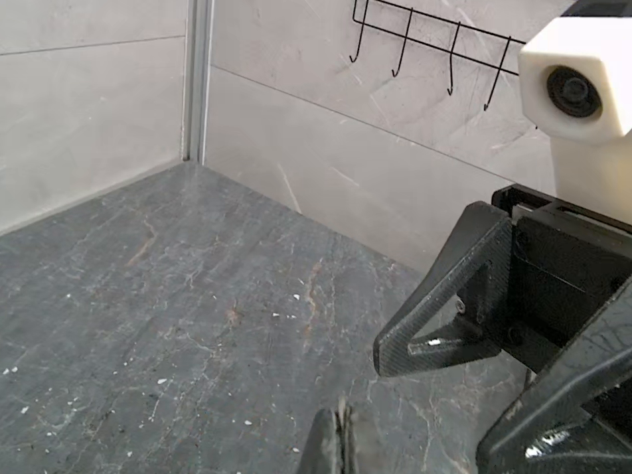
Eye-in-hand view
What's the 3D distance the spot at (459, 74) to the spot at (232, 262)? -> 43.8 centimetres
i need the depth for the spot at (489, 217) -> 17.7 centimetres
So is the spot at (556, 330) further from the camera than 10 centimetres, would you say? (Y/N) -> Y
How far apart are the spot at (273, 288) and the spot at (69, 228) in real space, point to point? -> 31.8 centimetres
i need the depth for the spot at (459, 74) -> 64.9 centimetres
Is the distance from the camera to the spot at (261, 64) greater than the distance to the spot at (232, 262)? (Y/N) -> Y
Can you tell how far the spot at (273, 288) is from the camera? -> 66.5 centimetres
